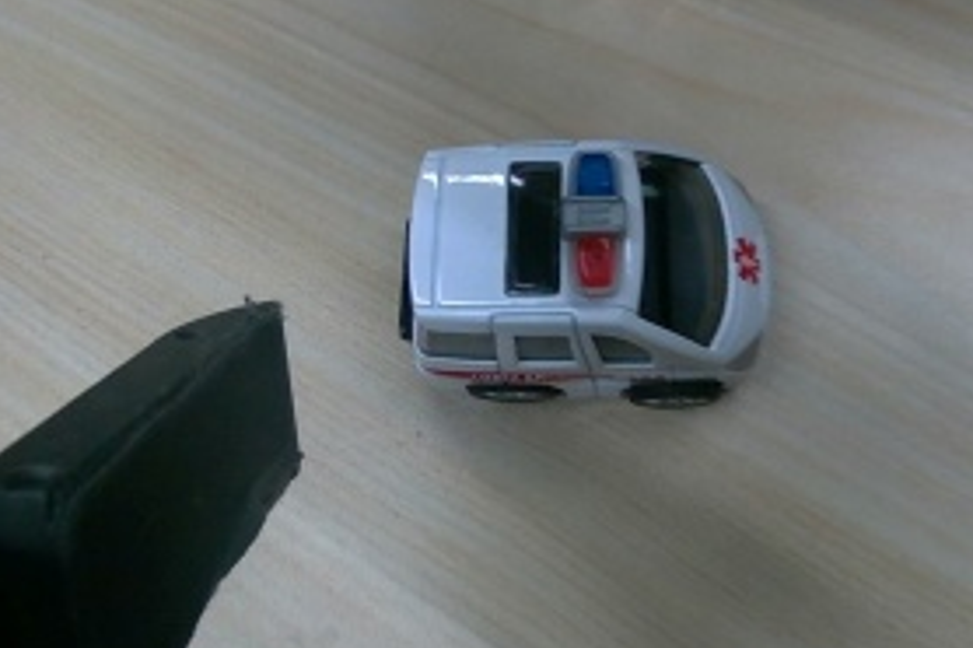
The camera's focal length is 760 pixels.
the little white toy car range from camera - 108 millimetres
the little white toy car width - 57 millimetres
